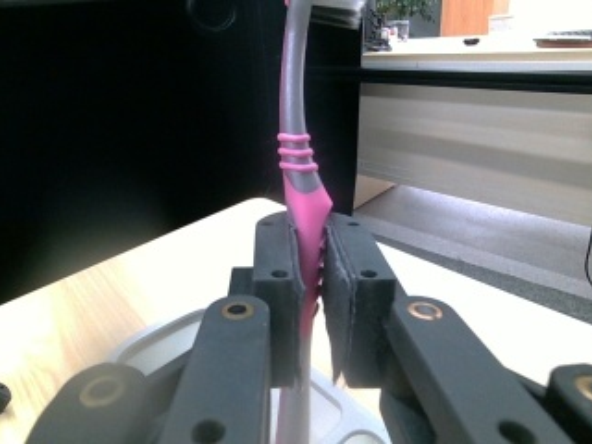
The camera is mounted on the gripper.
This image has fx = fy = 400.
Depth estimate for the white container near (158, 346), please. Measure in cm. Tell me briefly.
Maybe 21.3 cm.
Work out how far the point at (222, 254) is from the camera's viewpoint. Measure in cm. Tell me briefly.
About 49.8 cm.
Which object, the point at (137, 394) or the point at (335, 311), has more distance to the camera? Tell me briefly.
The more distant is the point at (335, 311).
